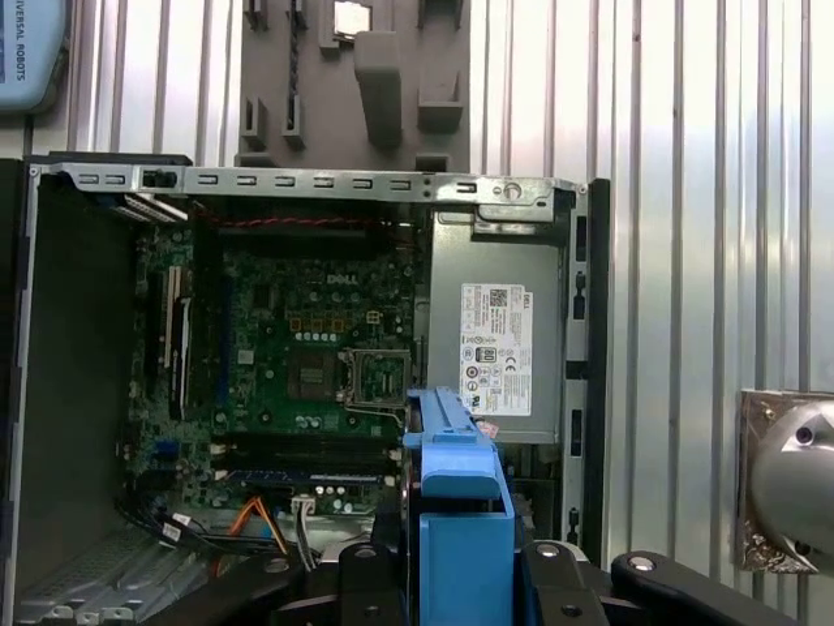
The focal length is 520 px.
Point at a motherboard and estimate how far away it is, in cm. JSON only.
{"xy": [274, 372], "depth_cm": 44.3}
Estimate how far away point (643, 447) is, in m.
0.466
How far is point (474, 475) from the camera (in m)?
0.120
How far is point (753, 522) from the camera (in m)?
0.457
